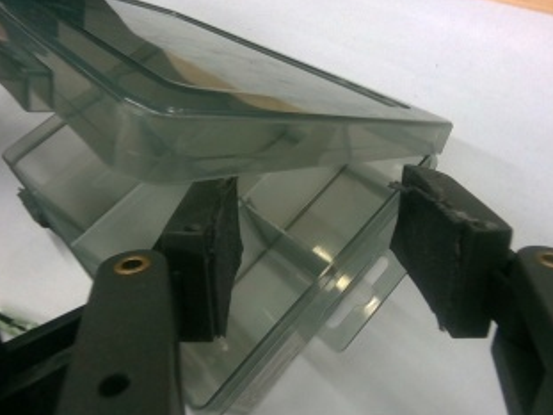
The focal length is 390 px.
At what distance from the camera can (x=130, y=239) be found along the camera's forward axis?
19.3 cm

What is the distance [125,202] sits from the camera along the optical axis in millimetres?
180

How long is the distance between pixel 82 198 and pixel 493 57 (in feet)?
0.83

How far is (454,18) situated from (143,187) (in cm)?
22.6

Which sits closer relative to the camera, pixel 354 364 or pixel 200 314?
pixel 200 314

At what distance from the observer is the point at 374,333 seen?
0.16 m

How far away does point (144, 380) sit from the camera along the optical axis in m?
0.05

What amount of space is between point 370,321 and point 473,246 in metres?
0.10

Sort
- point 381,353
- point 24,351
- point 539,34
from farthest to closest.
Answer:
point 539,34 > point 381,353 > point 24,351

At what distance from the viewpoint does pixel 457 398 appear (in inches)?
5.46

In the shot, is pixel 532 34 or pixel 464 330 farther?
pixel 532 34

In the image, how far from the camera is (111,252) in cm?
18.7

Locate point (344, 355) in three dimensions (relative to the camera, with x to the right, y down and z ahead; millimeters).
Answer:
(28, 61, 157)

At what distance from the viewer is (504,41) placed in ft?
0.75

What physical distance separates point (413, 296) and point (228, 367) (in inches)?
3.34

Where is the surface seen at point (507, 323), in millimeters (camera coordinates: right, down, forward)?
(43, 22, 71)

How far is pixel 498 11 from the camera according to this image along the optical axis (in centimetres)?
24.4
